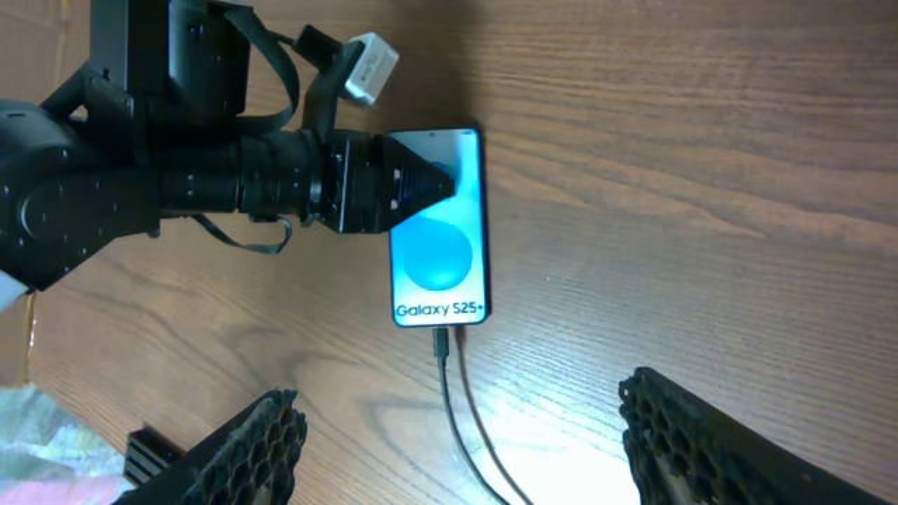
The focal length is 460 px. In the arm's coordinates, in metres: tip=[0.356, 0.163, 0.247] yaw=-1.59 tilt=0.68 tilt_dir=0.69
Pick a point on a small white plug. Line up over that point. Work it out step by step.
Small white plug: pixel (368, 65)
Where the gripper would land: (616, 323)
Gap right in the image ≈ -0.133 m
Gap up in the image ≈ 0.169 m
Image right, in the arm's axes = (cos(yaw), sin(yaw)) = (cos(-1.59), sin(-1.59)) = (-0.019, -1.000)
Image up, in the arm's axes = (-sin(yaw), cos(yaw)) = (1.000, -0.019)
Move = gap right × image right + gap up × image up = -0.133 × (-0.019, -1.000) + 0.169 × (1.000, -0.019) = (0.172, 0.130) m
Goal = tip + move = (0.356, 0.163) + (0.172, 0.130) = (0.528, 0.293) m
Distance to move = √(0.172² + 0.130²) = 0.216 m
Lined up to begin with (within 0.02 m)? 0.216 ≥ 0.02, so no
